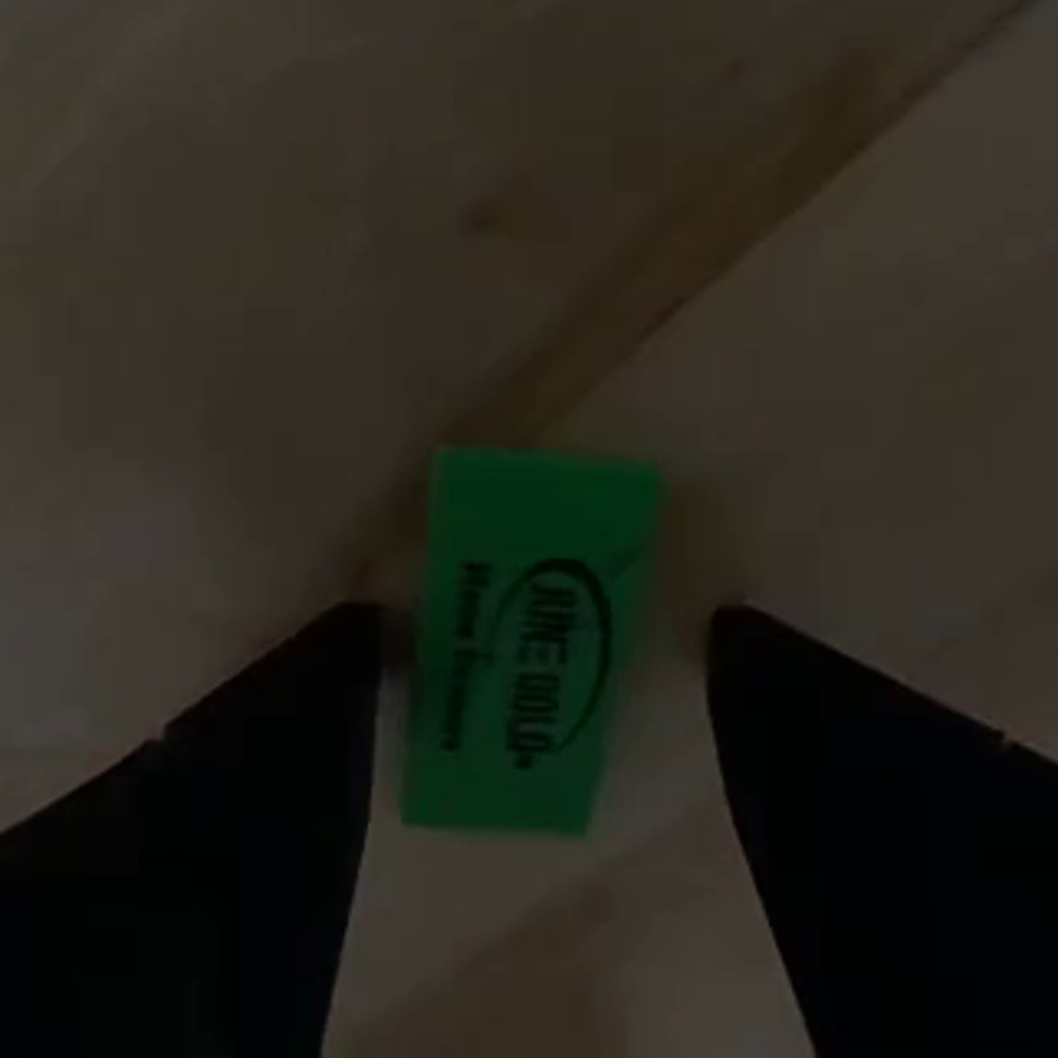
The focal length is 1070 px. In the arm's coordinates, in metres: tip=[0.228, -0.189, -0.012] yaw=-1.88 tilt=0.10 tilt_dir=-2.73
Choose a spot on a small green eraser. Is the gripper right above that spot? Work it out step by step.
Small green eraser: pixel (530, 639)
Spot straight below the gripper: (557, 656)
Gap right in the picture ~ -0.003 m
Gap up in the picture ~ 0.002 m
Picture right, in the arm's axes = (cos(yaw), sin(yaw)) = (cos(-1.88), sin(-1.88)) = (-0.304, -0.953)
Picture up, in the arm's axes = (-sin(yaw), cos(yaw)) = (0.953, -0.304)
Move = gap right * picture right + gap up * picture up = -0.003 * (-0.304, -0.953) + 0.002 * (0.953, -0.304) = (0.003, 0.002) m
Goal = tip + move = (0.228, -0.189) + (0.003, 0.002) = (0.231, -0.187) m
Distance to move = sqrt(0.003**2 + 0.002**2) = 0.004 m
Lined up (within 0.02 m)? 0.004 < 0.02, so yes
